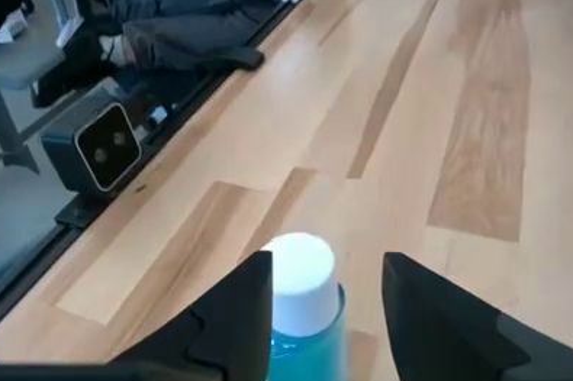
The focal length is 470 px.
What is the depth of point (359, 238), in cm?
24.7
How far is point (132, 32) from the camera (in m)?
1.063
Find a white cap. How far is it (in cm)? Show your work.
Location: (306, 302)
Edge pixels: (296, 234), (308, 335)
Apparent size = sqrt((308 - 296)^2 + (335 - 234)^2) = 102 px
True size ≈ 2.8 cm
Distance = focal length * true size / apparent size = 470 * 2.8 / 102 = 12.9 cm
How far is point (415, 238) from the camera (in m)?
0.243
